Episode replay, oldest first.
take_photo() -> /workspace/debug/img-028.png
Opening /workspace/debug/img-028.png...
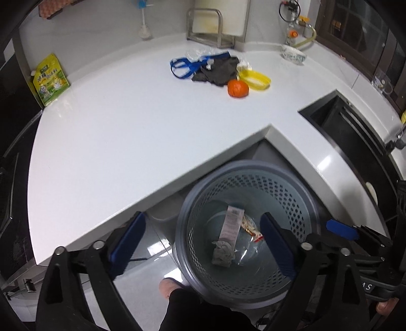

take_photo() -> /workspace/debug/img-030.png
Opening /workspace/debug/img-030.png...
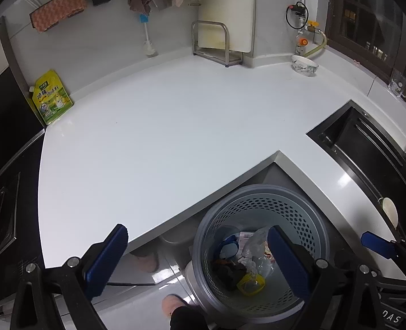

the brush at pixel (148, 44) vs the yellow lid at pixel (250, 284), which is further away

The brush

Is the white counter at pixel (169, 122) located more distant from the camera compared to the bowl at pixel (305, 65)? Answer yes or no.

No

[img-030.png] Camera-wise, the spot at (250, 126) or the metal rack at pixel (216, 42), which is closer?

The spot at (250, 126)

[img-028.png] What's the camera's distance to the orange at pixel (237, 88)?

25.9 centimeters

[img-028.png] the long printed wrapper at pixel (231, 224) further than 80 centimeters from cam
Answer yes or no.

No

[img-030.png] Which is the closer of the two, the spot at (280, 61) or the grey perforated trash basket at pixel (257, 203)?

The grey perforated trash basket at pixel (257, 203)

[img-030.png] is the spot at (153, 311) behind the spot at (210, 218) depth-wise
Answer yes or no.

Yes

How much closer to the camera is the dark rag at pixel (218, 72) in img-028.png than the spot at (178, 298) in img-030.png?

43.7 centimeters

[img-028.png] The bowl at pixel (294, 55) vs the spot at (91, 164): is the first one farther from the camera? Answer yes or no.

Yes

